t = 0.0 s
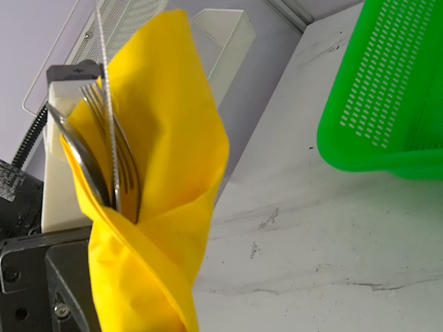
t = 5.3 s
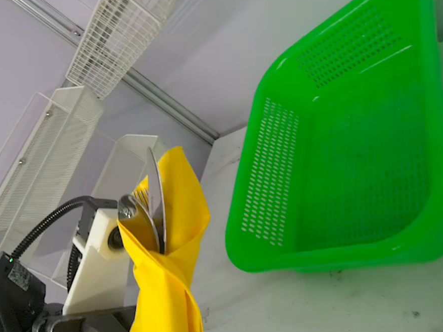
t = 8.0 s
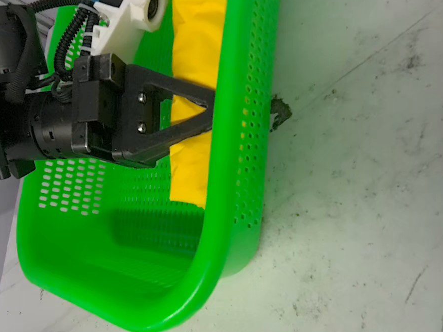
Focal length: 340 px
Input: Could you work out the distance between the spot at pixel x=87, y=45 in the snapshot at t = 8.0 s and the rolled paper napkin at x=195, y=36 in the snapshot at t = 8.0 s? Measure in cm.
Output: roughly 8.8 centimeters
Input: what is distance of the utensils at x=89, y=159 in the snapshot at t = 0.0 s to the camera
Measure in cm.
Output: roughly 10.6 centimeters
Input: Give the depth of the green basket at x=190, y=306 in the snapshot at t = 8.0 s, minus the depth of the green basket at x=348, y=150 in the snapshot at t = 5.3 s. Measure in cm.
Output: -36.0 centimeters
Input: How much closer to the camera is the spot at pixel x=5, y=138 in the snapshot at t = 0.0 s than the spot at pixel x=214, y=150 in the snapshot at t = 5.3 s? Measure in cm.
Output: 32.6 centimeters
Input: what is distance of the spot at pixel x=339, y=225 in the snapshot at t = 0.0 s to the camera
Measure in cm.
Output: roughly 48.9 centimeters
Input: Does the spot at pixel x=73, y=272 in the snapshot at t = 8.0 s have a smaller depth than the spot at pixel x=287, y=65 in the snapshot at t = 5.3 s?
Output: yep
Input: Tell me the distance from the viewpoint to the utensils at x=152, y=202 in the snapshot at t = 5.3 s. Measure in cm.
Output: roughly 20.8 centimeters
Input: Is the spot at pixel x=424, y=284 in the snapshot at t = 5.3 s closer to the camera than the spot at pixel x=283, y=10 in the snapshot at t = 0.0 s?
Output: yep
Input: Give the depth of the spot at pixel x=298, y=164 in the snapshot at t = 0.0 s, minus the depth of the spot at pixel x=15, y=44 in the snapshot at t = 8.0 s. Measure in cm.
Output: 37.2 centimeters
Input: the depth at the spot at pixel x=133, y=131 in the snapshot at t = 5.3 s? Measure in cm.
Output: roughly 81.7 centimeters
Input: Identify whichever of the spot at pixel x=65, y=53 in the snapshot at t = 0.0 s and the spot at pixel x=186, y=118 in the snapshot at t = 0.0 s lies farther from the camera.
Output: the spot at pixel x=65, y=53 in the snapshot at t = 0.0 s
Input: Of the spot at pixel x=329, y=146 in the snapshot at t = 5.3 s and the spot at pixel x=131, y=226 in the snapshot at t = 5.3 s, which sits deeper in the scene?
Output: the spot at pixel x=329, y=146 in the snapshot at t = 5.3 s
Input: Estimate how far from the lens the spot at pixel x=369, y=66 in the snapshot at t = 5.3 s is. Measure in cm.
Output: roughly 59.4 centimeters
